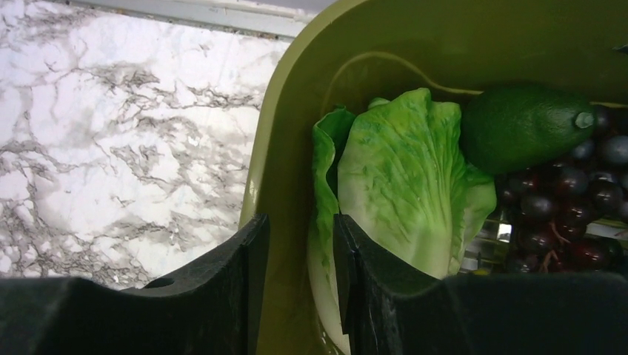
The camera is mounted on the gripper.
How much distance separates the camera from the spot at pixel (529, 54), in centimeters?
18
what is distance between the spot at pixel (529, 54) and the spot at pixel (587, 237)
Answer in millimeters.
128
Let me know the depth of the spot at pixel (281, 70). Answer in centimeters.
15
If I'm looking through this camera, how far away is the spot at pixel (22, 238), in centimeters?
40
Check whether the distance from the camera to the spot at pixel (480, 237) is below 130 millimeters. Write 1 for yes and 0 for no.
0
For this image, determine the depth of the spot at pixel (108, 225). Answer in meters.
0.37
